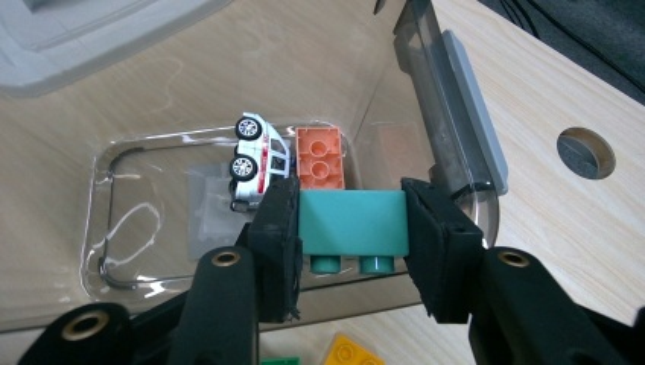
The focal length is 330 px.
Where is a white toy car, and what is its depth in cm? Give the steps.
Pixel: (256, 160)
Edge pixels: (254, 208), (267, 123)
Size in pixels = √((267 - 254)² + (208 - 123)²) = 86 px
Physical size ≈ 5.7 cm
Distance from the camera = focal length × physical size / size in pixels = 330 × 5.7 / 86 = 21.9 cm
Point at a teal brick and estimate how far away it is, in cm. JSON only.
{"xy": [350, 221], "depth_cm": 9.2}
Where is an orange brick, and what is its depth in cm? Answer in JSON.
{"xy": [320, 160], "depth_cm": 23.2}
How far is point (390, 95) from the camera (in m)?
0.187
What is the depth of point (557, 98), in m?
0.300
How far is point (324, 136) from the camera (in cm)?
23.9
